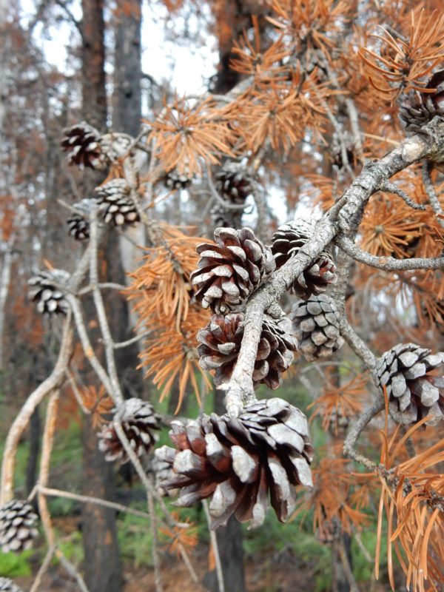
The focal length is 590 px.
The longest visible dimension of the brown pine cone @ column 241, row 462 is 4.8 cm.
